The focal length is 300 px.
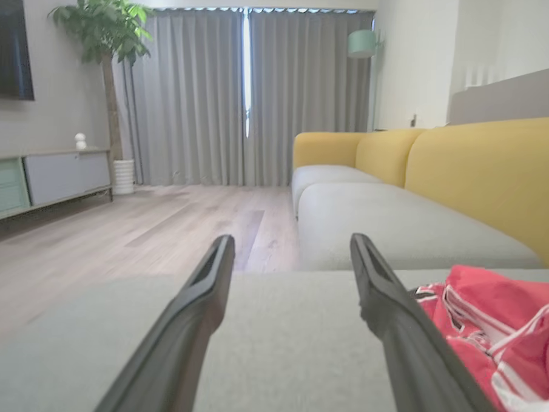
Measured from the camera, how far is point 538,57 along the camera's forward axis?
1.417m

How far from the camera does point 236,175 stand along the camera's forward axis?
152.18 inches

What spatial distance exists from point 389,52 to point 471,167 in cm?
231.8

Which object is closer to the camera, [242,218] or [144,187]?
[242,218]

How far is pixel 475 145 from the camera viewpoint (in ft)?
3.454

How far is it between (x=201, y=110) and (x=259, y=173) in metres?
1.039

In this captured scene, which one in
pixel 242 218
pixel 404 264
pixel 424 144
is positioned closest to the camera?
pixel 404 264

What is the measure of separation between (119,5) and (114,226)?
2.162 meters

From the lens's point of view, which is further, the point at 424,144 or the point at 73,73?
the point at 73,73

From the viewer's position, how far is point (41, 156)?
80.06 inches

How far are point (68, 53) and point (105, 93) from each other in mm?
435

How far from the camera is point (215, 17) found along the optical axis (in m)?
3.533

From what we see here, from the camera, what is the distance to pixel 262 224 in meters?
2.152

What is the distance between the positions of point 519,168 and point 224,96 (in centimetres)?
338.8

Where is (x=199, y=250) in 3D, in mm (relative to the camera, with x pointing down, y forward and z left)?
(247, 1663, 416)

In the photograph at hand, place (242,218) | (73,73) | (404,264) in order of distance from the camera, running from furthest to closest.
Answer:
(73,73) → (242,218) → (404,264)

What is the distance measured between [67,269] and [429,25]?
106.10 inches

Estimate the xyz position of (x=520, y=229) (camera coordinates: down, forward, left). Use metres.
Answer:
(0.065, 0.797, -0.709)

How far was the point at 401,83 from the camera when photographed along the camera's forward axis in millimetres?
2576

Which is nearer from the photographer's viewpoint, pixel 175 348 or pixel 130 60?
pixel 175 348

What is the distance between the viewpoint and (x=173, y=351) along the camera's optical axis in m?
0.061

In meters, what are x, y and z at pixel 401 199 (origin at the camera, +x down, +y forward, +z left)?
(-0.027, 1.181, -0.519)

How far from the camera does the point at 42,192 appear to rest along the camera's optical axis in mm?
2052
